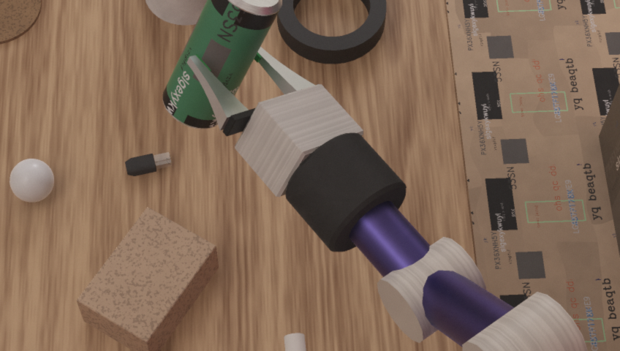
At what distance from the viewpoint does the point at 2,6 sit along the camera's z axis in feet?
4.37

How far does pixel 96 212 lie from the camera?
1226mm

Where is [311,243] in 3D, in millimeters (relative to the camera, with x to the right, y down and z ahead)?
(2, 61, 1214)

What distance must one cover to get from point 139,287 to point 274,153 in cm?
21.8

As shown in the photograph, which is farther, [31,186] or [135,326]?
[31,186]

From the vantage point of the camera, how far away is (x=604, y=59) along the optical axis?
212.7cm

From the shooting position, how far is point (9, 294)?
118.6 centimetres

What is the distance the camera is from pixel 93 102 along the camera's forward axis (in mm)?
1284

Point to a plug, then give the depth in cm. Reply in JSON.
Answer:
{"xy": [147, 164], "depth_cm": 123.6}

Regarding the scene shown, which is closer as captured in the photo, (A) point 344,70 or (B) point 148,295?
(B) point 148,295

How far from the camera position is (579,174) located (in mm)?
2026

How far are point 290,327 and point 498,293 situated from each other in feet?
2.66

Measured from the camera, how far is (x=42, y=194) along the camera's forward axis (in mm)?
1209

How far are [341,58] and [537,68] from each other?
2.893ft

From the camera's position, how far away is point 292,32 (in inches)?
51.03

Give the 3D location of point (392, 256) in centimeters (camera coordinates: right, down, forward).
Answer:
(5.9, 5.8, 96.3)

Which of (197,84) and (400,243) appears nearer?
(400,243)

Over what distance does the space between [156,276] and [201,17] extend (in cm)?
24.2
